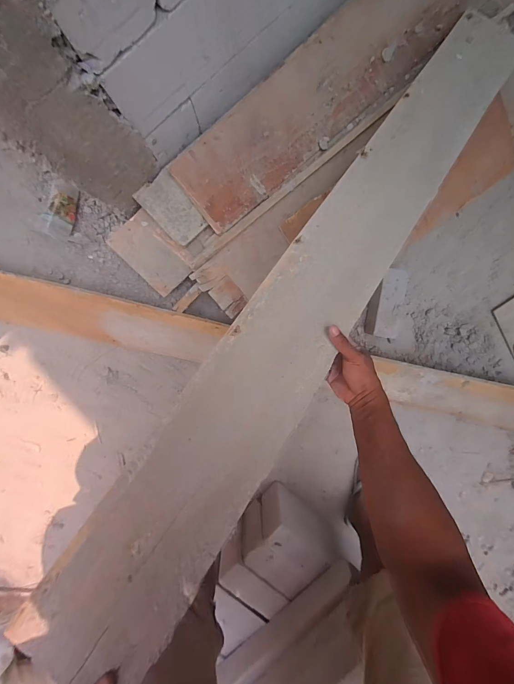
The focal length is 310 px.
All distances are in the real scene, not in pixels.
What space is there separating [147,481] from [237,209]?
0.634 meters

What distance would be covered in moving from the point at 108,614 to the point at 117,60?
0.776 meters

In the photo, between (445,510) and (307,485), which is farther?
(307,485)

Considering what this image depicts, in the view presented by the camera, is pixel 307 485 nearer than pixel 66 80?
No

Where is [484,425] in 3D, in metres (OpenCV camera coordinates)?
(0.728, 0.258, 0.962)

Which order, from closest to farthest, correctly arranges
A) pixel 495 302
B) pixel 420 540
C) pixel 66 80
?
pixel 420 540, pixel 66 80, pixel 495 302

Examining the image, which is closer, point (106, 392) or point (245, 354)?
point (245, 354)

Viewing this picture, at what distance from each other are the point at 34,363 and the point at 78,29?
0.829 m

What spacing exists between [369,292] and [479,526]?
1043mm

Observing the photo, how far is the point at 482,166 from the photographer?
0.831 metres

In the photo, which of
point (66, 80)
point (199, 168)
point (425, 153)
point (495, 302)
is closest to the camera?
point (66, 80)

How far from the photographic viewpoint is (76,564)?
454 mm

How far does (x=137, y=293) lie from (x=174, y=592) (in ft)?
2.383

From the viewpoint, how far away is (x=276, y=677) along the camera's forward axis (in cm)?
74.8

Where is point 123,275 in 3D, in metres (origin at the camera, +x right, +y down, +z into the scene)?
(-0.372, -0.200, 0.925)

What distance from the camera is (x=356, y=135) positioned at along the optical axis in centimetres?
75.9

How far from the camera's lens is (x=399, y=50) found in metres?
0.712

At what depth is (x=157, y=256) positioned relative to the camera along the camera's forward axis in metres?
0.871

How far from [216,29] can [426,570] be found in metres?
0.902

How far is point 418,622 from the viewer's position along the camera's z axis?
0.353m

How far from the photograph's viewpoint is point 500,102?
0.766 metres

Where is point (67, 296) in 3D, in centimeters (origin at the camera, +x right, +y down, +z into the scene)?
(-48.9, -13.0, 86.7)

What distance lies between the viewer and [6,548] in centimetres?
106.4
